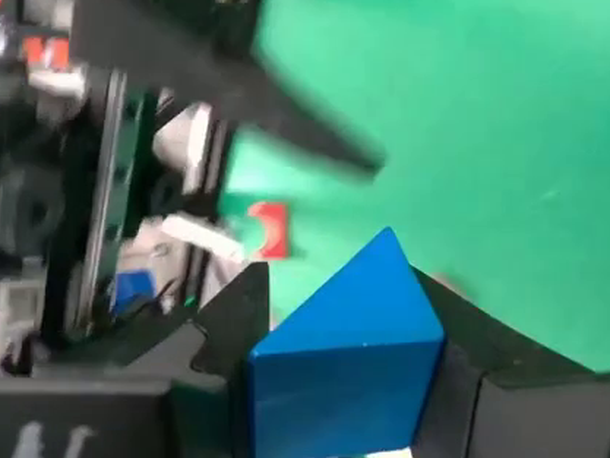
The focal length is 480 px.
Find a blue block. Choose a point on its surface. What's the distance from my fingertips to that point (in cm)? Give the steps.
Where the fingertips would meet: pixel (317, 280), depth ≈ 10.9 cm
Blue block: pixel (344, 363), depth ≈ 7.1 cm
Forward = object depth − fingertip depth = 7.1 − 10.9 = -3.8 cm
Right of the fingertips ≈ 0.0 cm
Down from the fingertips ≈ 0.6 cm
Total distance = √(forward² + right² + down²) = √((-3.8)² + 0.0² + 0.6²) = 3.8 cm
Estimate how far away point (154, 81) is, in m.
0.12
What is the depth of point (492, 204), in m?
0.29
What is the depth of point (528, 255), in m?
0.27
